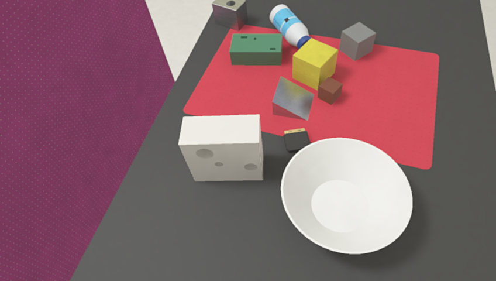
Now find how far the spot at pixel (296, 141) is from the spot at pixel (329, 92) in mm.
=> 105
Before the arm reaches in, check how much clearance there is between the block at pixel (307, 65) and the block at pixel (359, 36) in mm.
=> 49
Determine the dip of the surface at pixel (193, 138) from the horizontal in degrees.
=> 0
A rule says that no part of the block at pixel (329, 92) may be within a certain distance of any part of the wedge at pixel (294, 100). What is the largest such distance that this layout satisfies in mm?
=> 7
